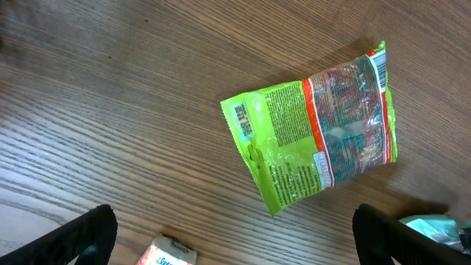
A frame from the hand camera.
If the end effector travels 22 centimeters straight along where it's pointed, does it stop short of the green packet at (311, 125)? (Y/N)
N
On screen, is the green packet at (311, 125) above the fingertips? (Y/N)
Y.
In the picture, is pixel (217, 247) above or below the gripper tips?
Pixel (217, 247) appears below the gripper tips in the picture.
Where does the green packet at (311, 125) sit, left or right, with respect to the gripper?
Right, judging by the image.
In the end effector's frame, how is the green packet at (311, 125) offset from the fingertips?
You'd move 7.8 centimeters to the right, 2.9 centimeters down and 15.4 centimeters forward.
